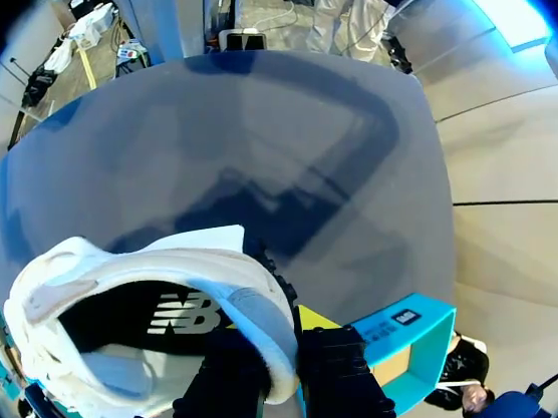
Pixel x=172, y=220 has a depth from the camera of 333 mm.
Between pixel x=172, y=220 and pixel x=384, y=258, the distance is 441 mm.
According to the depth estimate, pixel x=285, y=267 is 373 mm from the camera.
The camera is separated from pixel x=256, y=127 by 375 mm.
